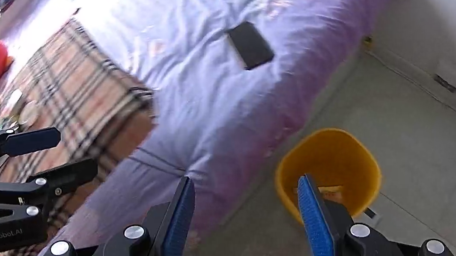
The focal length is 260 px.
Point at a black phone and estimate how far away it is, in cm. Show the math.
Location: (252, 48)
Opposite edges: (236, 51), (263, 37)
Size in pixels = sqrt((263 - 236)**2 + (51 - 37)**2) = 30 px
Actual size ~ 7.3 cm
Distance = focal length * actual size / size in pixels = 260 * 7.3 / 30 = 63.3 cm
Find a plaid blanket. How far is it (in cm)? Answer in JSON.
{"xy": [100, 108], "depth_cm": 26.9}
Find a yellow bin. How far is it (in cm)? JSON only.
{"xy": [329, 154], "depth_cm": 69.5}
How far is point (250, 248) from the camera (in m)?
0.819
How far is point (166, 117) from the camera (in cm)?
55.8
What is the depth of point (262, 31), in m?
0.626
